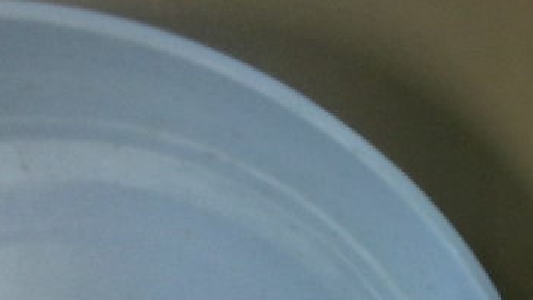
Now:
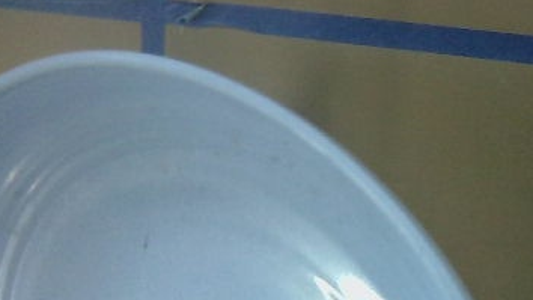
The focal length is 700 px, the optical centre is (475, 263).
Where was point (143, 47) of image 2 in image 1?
out of view
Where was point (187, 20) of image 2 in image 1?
out of view
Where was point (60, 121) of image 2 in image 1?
out of view
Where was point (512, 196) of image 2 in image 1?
out of view
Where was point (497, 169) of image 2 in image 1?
out of view
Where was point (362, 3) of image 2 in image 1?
out of view
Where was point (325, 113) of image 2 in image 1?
out of view
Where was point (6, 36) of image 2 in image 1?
out of view
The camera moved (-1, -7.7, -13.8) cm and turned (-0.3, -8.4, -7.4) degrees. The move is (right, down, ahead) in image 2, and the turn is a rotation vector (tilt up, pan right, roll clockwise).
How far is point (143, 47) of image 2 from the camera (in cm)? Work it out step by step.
In image 1: out of view, so can't triangulate
Estimated depth ≈ 28.0 cm
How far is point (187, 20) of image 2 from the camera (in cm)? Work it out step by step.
In image 1: out of view, so can't triangulate
Estimated depth ≈ 27.5 cm
